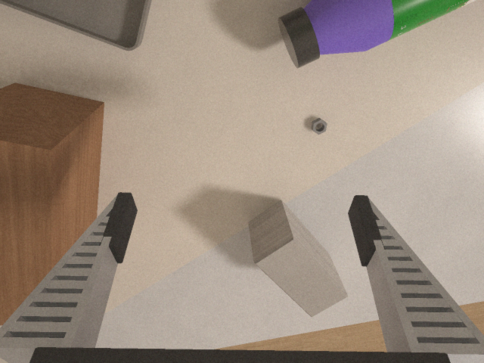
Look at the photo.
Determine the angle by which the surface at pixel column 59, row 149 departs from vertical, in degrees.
0
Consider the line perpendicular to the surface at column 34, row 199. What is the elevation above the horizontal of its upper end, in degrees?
90
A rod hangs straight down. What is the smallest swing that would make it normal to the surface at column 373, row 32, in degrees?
29
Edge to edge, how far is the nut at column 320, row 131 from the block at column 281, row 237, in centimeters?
6.0
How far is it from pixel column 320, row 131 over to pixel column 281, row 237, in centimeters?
8.0
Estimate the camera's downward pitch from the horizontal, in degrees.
62
